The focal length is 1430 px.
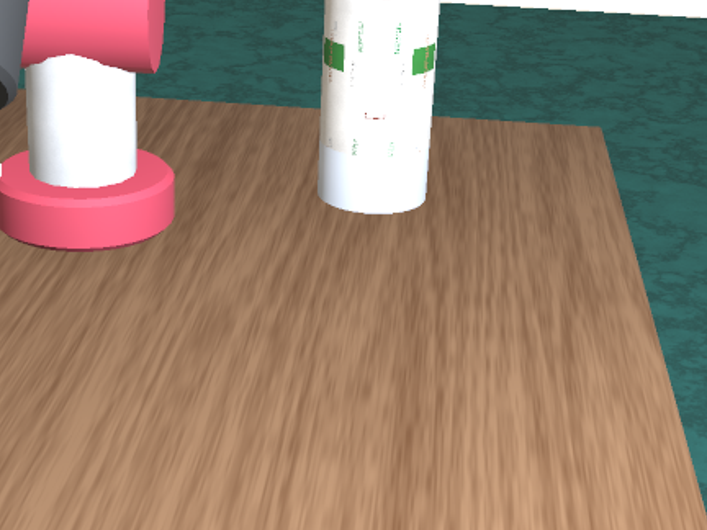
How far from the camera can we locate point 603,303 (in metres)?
0.85

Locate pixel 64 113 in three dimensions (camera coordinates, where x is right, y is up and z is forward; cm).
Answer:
(-17.7, 9.3, 87.2)

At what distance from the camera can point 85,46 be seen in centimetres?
84.9

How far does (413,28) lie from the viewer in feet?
3.04

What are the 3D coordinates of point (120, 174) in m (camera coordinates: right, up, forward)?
(-0.147, 0.057, 0.901)

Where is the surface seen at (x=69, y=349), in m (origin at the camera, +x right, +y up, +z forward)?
(-0.152, -0.045, 0.763)

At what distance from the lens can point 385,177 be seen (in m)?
0.96

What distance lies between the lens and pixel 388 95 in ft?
3.08

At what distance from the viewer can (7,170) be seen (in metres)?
0.91

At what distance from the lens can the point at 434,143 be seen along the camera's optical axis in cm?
111.7

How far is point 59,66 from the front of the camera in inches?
33.89

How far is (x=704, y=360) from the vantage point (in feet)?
8.38
